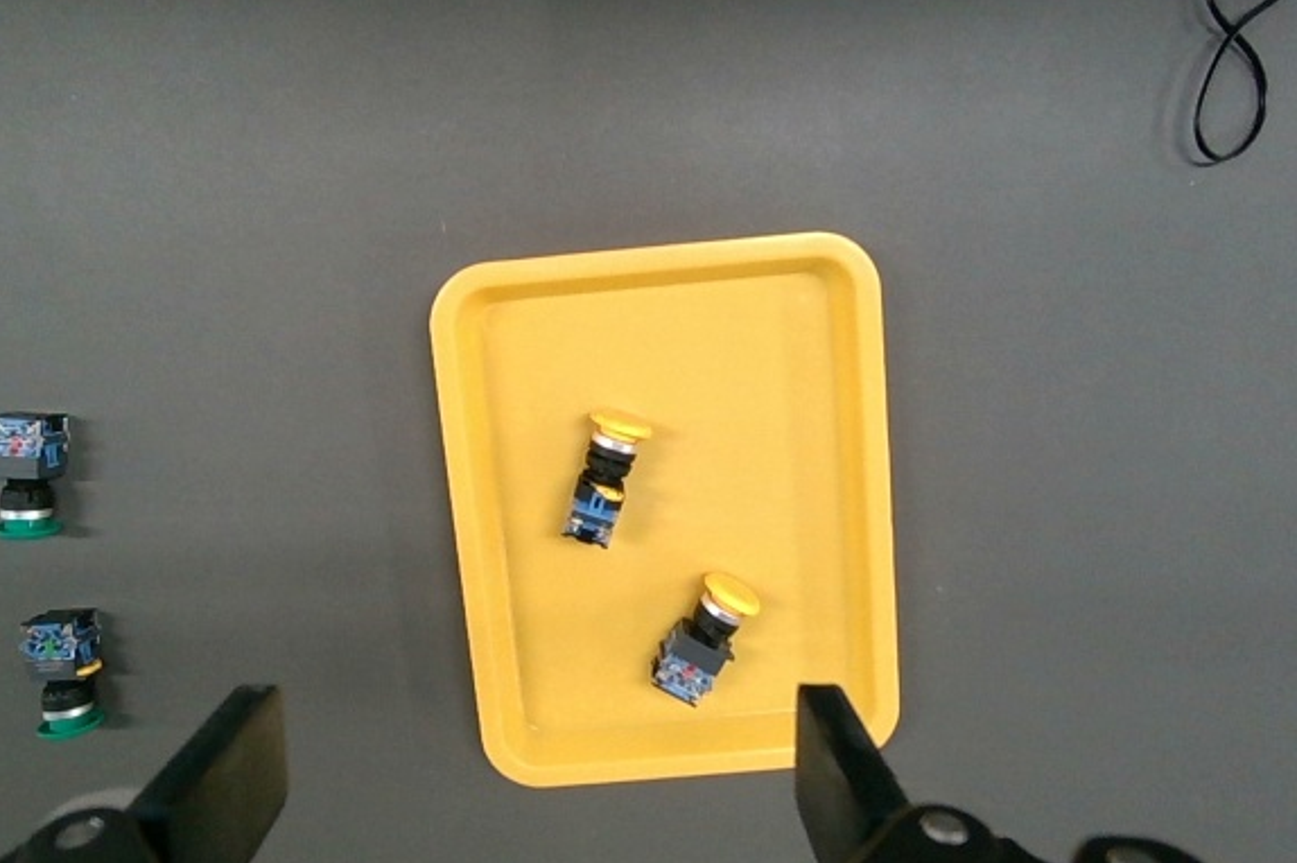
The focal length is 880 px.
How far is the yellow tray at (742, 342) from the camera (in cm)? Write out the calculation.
Real span ≈ 33.2 cm
Opposite edges: (650, 249), (695, 774)
Span in the image = sqrt((695 - 650)^2 + (774 - 249)^2) = 527 px
Distance from the camera = focal length * real span / span in the image = 880 * 33.2 / 527 = 55.4 cm
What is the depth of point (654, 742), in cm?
56.9
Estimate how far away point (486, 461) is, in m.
0.551
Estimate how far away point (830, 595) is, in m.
0.566
